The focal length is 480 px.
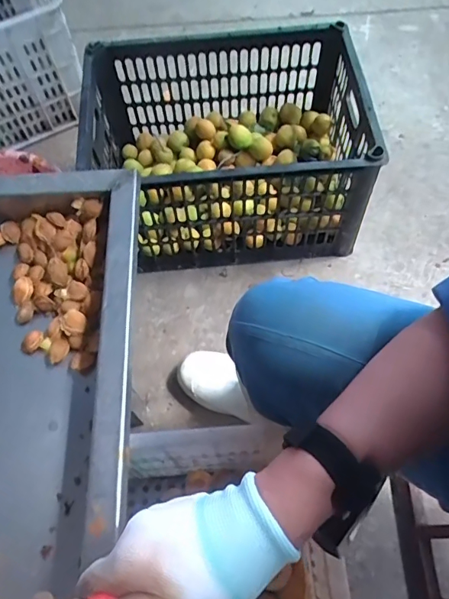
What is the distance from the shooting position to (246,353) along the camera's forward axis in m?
0.41

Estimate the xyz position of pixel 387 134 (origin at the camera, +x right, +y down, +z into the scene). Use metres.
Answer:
(0.369, -0.374, 1.076)

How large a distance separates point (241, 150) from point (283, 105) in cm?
14.5

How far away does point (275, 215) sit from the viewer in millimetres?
872

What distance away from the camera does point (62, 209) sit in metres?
0.52

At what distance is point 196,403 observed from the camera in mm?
840

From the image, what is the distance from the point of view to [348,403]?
32.8 cm

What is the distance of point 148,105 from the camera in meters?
1.00

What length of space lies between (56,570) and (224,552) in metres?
0.18

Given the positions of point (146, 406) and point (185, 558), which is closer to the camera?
point (185, 558)

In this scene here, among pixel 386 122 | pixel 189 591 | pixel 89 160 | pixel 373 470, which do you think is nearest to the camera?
pixel 189 591

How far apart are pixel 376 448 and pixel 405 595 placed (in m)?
0.55

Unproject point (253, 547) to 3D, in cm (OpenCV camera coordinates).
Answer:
(1.7, 14.3, 27.5)

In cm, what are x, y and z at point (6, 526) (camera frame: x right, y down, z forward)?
(-18.3, 19.1, 39.9)

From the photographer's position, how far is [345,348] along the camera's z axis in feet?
1.24

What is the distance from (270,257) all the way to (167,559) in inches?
29.21

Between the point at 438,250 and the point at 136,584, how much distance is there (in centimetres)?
87.8

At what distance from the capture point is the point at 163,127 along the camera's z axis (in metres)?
1.06

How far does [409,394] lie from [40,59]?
3.365 feet

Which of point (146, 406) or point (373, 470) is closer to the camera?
point (373, 470)

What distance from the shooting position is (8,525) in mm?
399

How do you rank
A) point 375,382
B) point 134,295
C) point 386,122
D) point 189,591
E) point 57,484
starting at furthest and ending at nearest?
point 386,122 → point 134,295 → point 57,484 → point 375,382 → point 189,591

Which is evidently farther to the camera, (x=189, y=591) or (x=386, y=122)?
(x=386, y=122)
